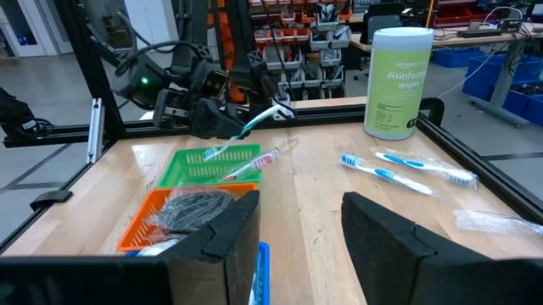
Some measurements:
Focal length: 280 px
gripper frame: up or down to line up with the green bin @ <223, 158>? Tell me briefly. Go down.
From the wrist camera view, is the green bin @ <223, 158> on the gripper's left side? yes
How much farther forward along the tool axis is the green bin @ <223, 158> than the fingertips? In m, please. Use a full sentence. The remaining forward travel before the fingers are even with the green bin @ <223, 158> is 0.372 m.
